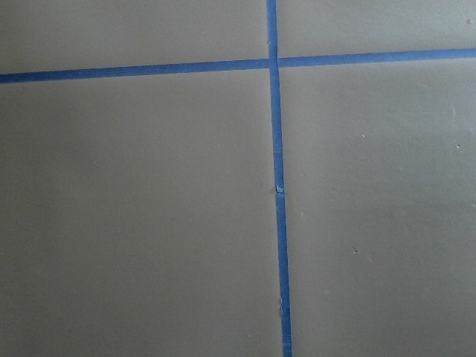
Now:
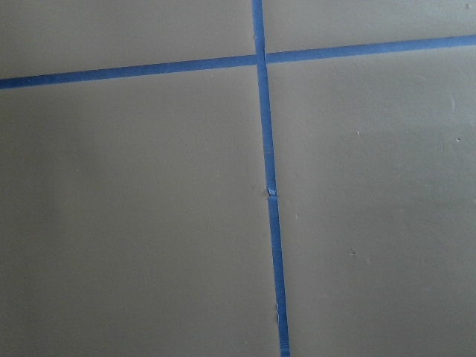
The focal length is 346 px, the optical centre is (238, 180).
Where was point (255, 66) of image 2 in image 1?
[268, 69]
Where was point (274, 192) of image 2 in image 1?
[282, 190]
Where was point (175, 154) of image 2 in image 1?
[188, 150]
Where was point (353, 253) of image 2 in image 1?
[356, 252]
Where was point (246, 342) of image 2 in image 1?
[250, 335]
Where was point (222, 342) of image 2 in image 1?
[226, 335]
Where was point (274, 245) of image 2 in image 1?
[279, 241]
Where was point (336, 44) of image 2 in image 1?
[345, 51]
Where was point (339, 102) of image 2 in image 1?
[346, 106]
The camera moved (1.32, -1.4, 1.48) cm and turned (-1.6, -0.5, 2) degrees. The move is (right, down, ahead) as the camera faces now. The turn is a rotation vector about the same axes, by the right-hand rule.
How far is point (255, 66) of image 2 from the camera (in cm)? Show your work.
In image 1: (268, 69)
Lens distortion: small
Corrected for the turn = (268, 69) rotated by (1.6, 0.5, -2) degrees = (267, 57)
Parallax in x = 267 − 255 = 12 px
Pixels from centre = 267 − 238 = 29 px
Depth = (focal length × move right − pixels from centre × move ahead) / parallax = (346 × 1.32 − 29 × 1.48) / 12 = (456.72 − 42.92) / 12 = 413.8 / 12 = 34.5 cm
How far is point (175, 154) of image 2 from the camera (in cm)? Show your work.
In image 1: (188, 150)
Lens distortion: small
Corrected for the turn = (188, 150) rotated by (1.6, 0.5, -2) degrees = (190, 142)
Parallax in x = 190 − 175 = 15 px
Pixels from centre = 190 − 238 = -48 px
Depth = (focal length × move right − pixels from centre × move ahead) / parallax = (346 × 1.32 − (-48) × 1.48) / 15 = (456.72 − (-71.04)) / 15 = 527.76 / 15 = 35.2 cm
